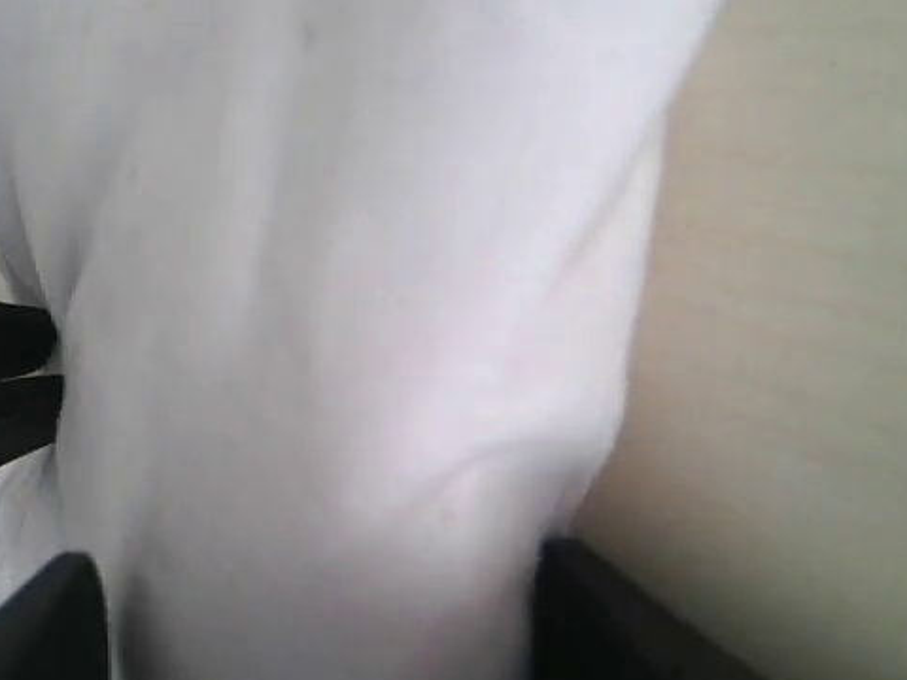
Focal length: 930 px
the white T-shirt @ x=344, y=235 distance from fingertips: 2.0 inches
